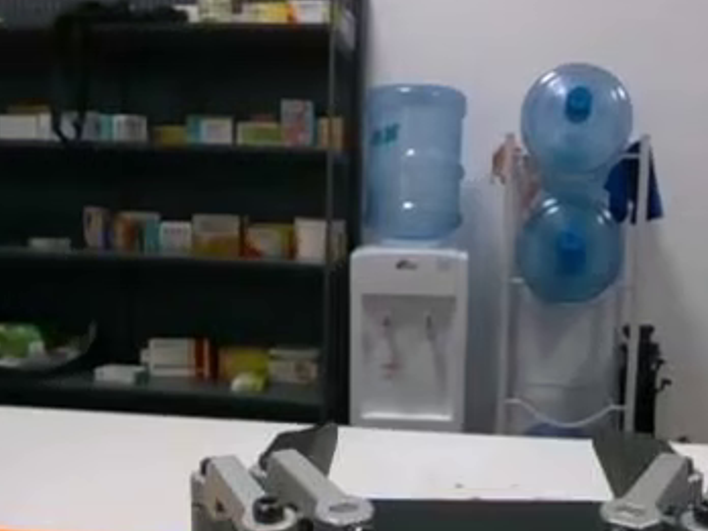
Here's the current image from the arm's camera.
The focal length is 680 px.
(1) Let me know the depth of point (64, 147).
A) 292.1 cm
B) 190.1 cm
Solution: B)
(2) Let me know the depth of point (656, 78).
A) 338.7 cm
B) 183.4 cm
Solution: B)
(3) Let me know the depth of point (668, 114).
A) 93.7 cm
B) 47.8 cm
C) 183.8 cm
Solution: C)
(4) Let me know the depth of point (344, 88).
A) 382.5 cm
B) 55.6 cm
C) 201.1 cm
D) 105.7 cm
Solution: C)
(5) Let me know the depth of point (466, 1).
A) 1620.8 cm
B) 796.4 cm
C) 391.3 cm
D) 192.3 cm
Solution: D)
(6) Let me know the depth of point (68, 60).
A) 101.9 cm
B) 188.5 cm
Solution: B)
